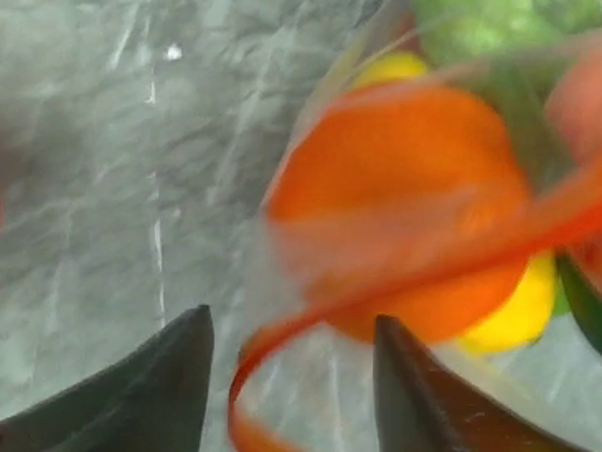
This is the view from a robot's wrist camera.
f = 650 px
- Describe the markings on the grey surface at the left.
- Pale, whitish streaks and flecks
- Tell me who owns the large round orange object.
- The photo can't show who owns the round orange object.
- Distance of point (366,160) from the lens in inches? Answer in JSON.
- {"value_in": 6.7}
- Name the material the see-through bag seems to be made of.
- Thin mesh or plastic
- What's nearer the camera in this picture, point (414,231) or point (183,276)? Answer in JSON.
- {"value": "point (414,231)"}
